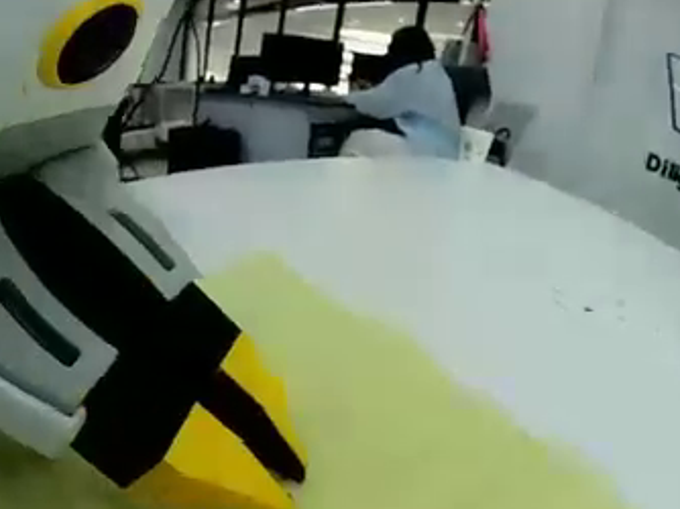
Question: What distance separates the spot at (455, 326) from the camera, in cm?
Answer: Around 25.9 cm

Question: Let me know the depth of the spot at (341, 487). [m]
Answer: Around 0.138 m

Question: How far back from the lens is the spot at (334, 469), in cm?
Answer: Around 14.6 cm

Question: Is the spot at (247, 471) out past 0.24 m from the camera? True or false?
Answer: False

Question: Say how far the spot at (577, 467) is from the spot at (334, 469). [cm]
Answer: Around 11.3 cm

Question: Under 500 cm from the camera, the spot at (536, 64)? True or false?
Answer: True

